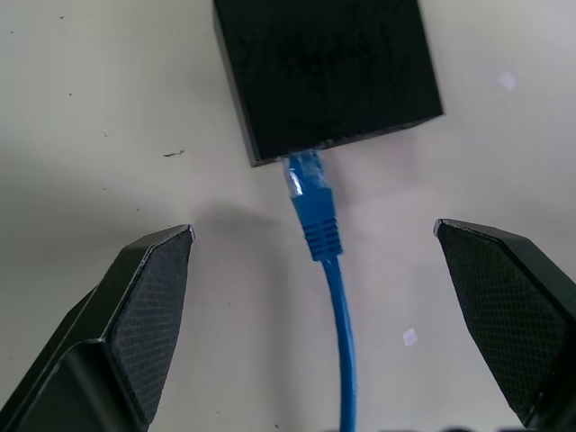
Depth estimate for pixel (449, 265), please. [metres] Its depth is about 0.096 metres.
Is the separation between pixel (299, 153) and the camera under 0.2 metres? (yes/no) Yes
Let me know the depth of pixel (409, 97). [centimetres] 10.1 centimetres, roughly.
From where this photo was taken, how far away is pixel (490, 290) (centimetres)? Close to 7.7 centimetres.
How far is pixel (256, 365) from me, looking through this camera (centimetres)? The depth is 11.0 centimetres.
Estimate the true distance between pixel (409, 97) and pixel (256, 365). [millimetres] Approximately 92 millimetres.
